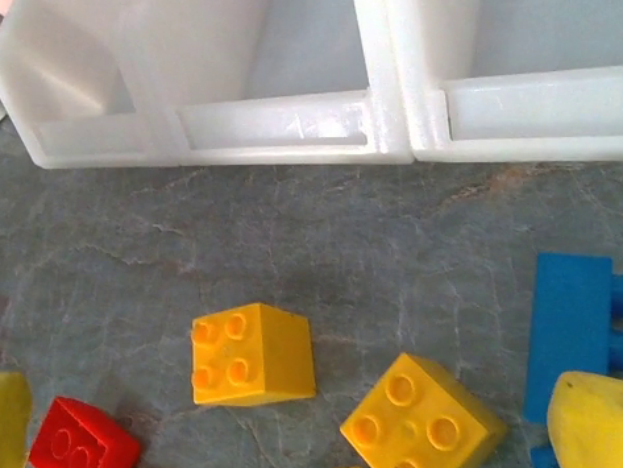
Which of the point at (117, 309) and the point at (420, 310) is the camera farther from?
Probably the point at (117, 309).

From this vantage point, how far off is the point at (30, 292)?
Close to 323mm.

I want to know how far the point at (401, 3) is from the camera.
That's 156mm.

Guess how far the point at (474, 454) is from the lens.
The depth is 149mm.

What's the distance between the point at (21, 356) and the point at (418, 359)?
approx 256mm

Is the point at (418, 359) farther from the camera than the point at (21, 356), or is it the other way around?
I'd go with the point at (21, 356).

